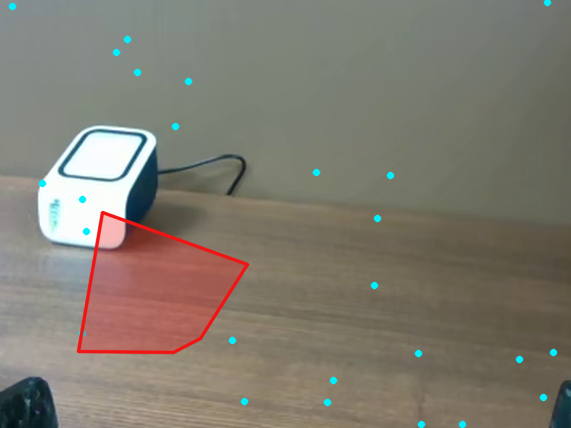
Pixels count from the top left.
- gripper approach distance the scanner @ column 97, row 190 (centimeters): 38.3
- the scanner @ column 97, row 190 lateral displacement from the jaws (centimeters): left: 19.9
